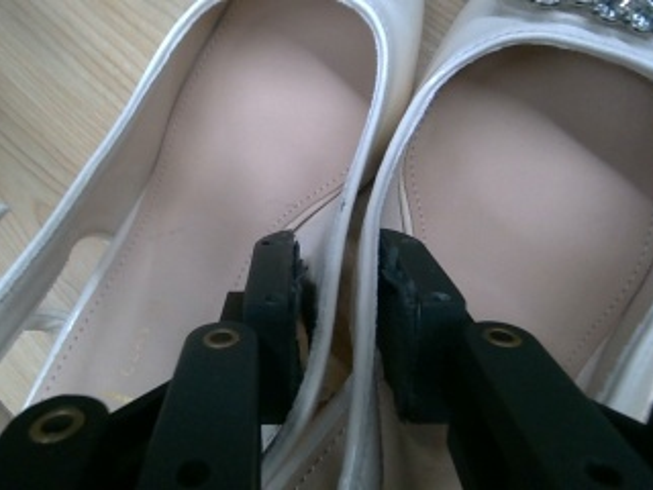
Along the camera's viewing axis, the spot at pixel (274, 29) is 13.8 centimeters out.
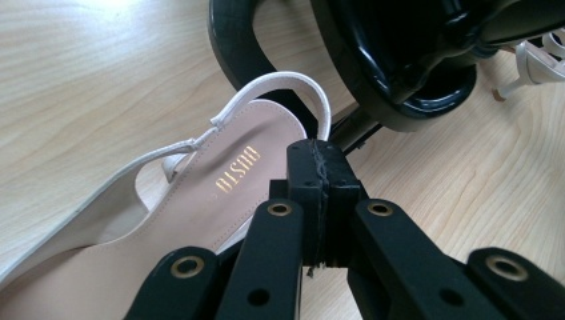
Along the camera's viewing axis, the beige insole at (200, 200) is 16.9 centimeters out.
